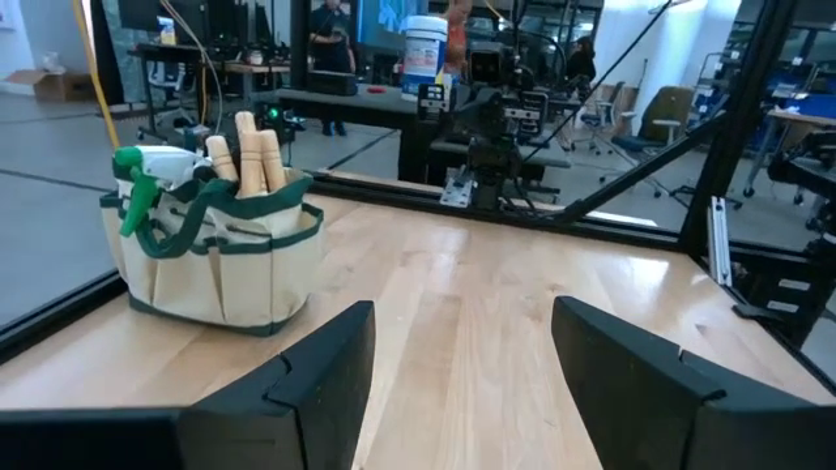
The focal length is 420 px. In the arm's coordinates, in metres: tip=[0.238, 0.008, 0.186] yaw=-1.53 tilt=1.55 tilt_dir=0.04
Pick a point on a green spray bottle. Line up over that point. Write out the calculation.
Green spray bottle: pixel (150, 167)
Spot straight below the gripper: below the picture
Error right in the picture ~ -0.229 m
Error up in the picture ~ 0.245 m
Picture right, in the arm's axes = (cos(yaw), sin(yaw)) = (cos(-1.53), sin(-1.53)) = (0.041, -0.999)
Picture up, in the arm's axes = (-sin(yaw), cos(yaw)) = (0.999, 0.041)
Move = error right * picture right + error up * picture up = -0.229 * (0.041, -0.999) + 0.245 * (0.999, 0.041) = (0.235, 0.239) m
New position = tip + move = (0.238, 0.008) + (0.235, 0.239) = (0.473, 0.247) m
Length of the move = sqrt(0.235**2 + 0.239**2) = 0.335 m
Lined up before the move (within 0.02 m)? 0.335 >= 0.02, so no
